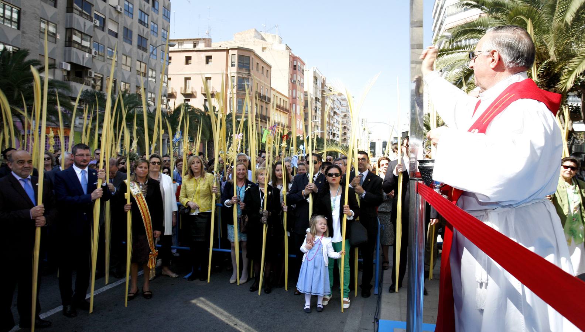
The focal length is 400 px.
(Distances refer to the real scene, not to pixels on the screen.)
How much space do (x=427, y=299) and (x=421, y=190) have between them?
361cm

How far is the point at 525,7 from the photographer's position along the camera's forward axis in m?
9.39

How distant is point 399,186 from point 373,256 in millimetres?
1339

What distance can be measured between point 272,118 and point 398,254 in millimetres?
2615

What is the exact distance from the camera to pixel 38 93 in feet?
11.8

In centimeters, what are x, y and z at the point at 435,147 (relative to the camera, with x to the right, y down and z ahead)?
(79, -10, 221)

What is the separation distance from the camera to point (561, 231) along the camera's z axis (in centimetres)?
155

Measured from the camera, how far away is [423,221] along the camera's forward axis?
1948 mm

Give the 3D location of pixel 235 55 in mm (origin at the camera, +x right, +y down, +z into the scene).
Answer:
(-7482, -14363, 52125)

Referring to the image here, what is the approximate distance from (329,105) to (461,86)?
9.82 m

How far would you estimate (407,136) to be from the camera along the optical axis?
4953mm

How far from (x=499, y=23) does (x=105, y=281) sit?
10.8 m

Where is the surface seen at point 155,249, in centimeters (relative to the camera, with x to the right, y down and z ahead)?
(-184, 113, 536)

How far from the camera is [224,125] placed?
5.14m

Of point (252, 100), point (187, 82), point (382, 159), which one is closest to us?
point (252, 100)

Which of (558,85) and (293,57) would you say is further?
(293,57)

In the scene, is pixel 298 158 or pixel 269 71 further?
pixel 269 71

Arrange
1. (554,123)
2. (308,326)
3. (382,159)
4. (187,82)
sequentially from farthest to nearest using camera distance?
(187,82)
(382,159)
(308,326)
(554,123)

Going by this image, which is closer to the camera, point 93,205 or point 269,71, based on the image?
point 93,205

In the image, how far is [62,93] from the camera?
17.5m

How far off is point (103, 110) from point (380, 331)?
21624 mm

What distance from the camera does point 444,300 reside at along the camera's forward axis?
1.81m

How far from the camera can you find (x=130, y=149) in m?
8.69
